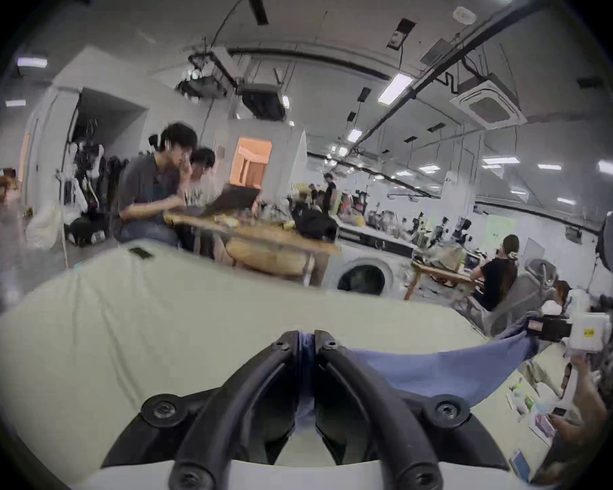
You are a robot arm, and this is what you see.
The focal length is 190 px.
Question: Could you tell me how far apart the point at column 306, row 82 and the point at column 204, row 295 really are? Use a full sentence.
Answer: In the real scene, the point at column 306, row 82 and the point at column 204, row 295 are separated by 747 centimeters, point to point.

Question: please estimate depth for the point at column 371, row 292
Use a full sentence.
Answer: Measured from the camera, the point at column 371, row 292 is 132 centimeters away.

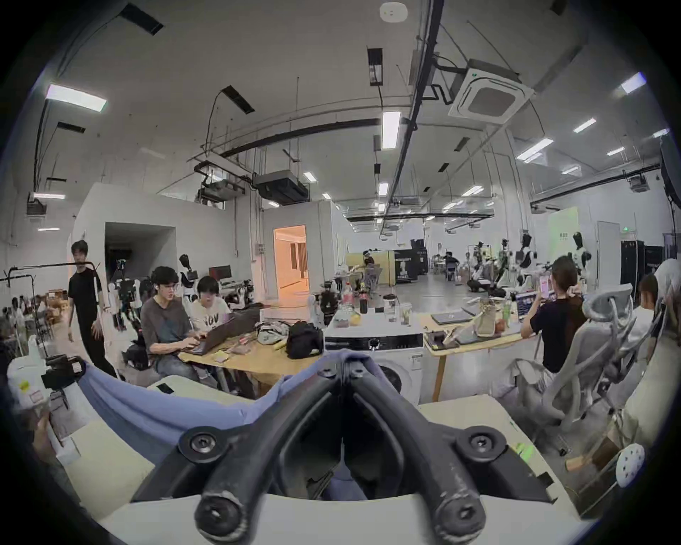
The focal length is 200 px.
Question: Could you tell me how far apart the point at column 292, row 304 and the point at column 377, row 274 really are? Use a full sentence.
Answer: In the real scene, the point at column 292, row 304 and the point at column 377, row 274 are separated by 255 centimeters, point to point.

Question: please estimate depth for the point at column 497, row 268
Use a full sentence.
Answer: Measured from the camera, the point at column 497, row 268 is 429 centimeters away.

